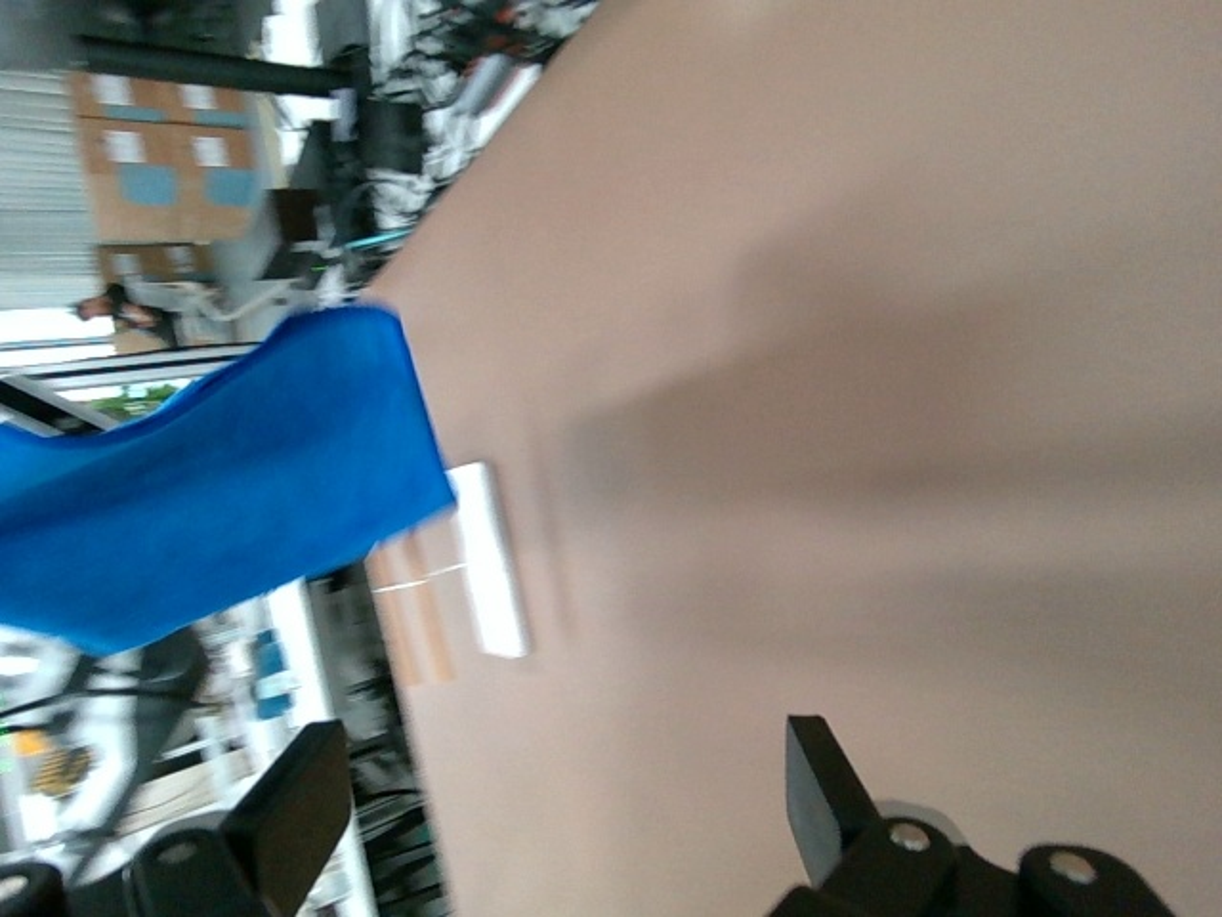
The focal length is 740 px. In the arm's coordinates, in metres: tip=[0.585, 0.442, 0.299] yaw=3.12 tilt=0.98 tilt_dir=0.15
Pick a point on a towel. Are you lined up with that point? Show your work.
Towel: at (291, 459)
Going straight down, the gripper lands at: (1131, 495)
Offset right in the picture ≈ -0.254 m
Offset up in the picture ≈ 0.010 m
Picture right, in the arm's axes = (cos(yaw), sin(yaw)) = (cos(3.12), sin(3.12)) = (-1.000, 0.022)
Picture up, in the arm's axes = (-sin(yaw), cos(yaw)) = (-0.022, -1.000)
Move = offset right · picture right + offset up · picture up = -0.254 · (-1.000, 0.022) + 0.010 · (-0.022, -1.000) = (0.254, -0.016) m
Goal = tip + move = (0.585, 0.442) + (0.254, -0.016) = (0.839, 0.426) m
Distance to move = √(0.254² + (-0.016)²) = 0.255 m
Lined up (within 0.02 m)? 0.255 ≥ 0.02, so no
